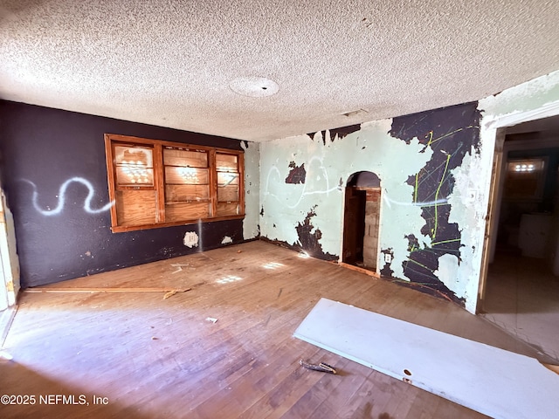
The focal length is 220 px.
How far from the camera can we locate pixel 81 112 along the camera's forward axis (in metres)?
3.11

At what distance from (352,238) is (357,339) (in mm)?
2283

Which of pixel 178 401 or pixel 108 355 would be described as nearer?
pixel 178 401

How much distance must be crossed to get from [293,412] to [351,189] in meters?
3.27

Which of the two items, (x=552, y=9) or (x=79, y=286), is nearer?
(x=552, y=9)

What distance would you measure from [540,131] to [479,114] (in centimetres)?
248

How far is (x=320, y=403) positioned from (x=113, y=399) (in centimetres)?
136

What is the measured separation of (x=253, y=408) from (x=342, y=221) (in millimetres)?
2989

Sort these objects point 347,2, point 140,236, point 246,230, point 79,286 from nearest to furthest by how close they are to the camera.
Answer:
point 347,2
point 79,286
point 140,236
point 246,230

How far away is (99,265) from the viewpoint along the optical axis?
135 inches

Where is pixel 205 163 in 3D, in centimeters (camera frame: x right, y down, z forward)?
(-151, -94, 448)

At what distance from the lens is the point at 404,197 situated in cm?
309

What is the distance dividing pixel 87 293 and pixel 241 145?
371 centimetres

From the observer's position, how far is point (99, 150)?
10.9ft

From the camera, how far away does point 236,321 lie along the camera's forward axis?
2268 mm

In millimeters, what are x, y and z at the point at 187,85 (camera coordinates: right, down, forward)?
(-918, -1232, 2182)

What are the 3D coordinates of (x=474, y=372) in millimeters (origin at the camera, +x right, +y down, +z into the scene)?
(1473, 1229, 1651)

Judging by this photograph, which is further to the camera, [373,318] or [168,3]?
[373,318]

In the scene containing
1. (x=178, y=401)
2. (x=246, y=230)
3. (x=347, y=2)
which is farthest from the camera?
(x=246, y=230)

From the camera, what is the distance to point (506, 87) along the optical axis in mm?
2154

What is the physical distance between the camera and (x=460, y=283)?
2627mm

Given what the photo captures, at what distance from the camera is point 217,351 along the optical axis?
1.86 meters

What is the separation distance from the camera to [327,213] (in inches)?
162
